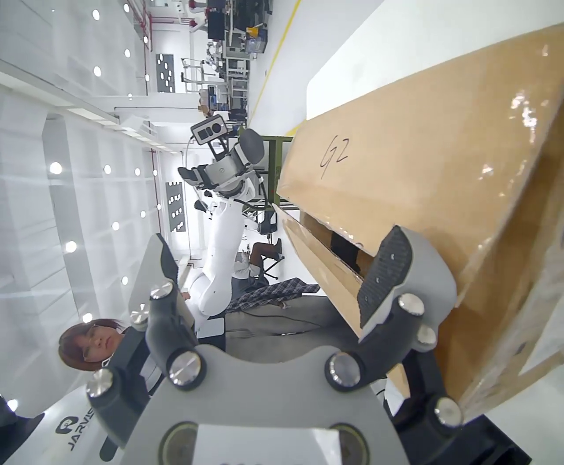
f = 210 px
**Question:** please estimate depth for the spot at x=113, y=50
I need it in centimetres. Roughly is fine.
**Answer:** 441 cm.

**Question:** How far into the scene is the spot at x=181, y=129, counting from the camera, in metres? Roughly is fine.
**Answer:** 6.24 m.

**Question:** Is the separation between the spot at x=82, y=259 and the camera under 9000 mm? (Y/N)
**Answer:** Y.

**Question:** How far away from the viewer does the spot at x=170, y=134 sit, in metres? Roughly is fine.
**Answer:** 6.31 m.

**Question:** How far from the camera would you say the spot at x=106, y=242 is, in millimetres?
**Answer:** 4798 mm.

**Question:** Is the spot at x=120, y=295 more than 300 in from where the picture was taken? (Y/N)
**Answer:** N.

